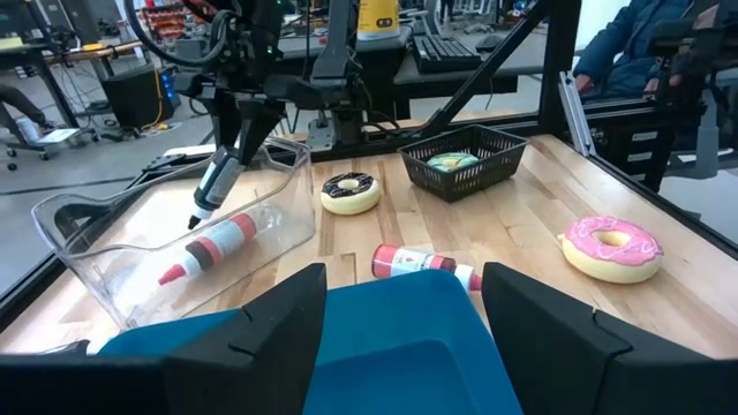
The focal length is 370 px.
Query: Depth estimate for point 367,279, please.
Result: 38.6 cm
Query: Estimate the camera's range to point 89,349.
Result: 30.4 cm
Query: depth from camera for point 157,360
Result: 3.5 cm
Query: For the log: distance between point 157,360 and point 340,52?
Result: 61.3 cm
Query: closer one? point 496,244 / point 609,168
Result: point 496,244
Query: For this image, determine the depth of point 340,52.
Result: 58.8 cm
Query: camera to point 251,211 distance pls
Result: 38.0 cm
Query: how far apart point 367,279 and point 89,349
Result: 24.6 cm
